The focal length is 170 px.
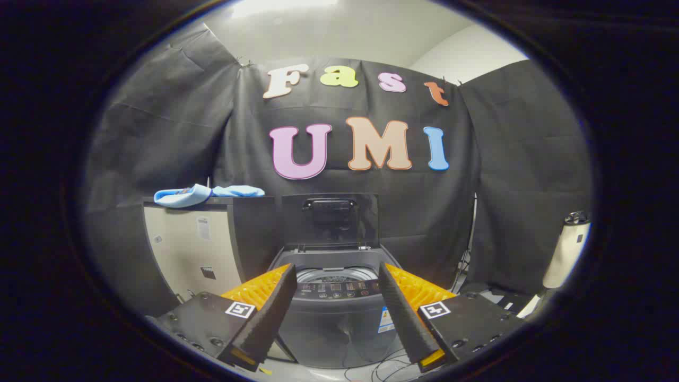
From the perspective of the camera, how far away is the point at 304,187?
0.787 meters

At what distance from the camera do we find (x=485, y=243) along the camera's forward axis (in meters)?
0.817

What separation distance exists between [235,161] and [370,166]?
66.8cm

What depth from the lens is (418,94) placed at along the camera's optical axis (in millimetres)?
823

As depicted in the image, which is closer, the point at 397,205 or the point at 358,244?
the point at 358,244

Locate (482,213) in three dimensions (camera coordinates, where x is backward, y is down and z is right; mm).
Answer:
(-848, 110, 911)

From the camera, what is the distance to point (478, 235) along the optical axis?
86.7 cm

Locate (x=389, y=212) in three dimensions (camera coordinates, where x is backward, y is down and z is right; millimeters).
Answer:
(-833, 81, 234)

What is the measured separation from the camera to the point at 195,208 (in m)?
0.289

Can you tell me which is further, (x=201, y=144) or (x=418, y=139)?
(x=418, y=139)

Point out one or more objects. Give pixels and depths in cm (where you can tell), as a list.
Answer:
- washing machine (334, 313)
- control panel (336, 288)
- cabinet (191, 249)
- clothes (203, 194): 27.9 cm

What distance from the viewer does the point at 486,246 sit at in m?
0.807

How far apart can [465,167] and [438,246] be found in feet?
1.893

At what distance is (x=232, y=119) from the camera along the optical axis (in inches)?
26.73

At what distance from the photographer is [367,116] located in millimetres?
799

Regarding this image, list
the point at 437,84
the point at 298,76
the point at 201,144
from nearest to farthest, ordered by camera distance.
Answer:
1. the point at 201,144
2. the point at 298,76
3. the point at 437,84

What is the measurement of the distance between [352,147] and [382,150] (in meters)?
0.151

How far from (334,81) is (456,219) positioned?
117.5 centimetres
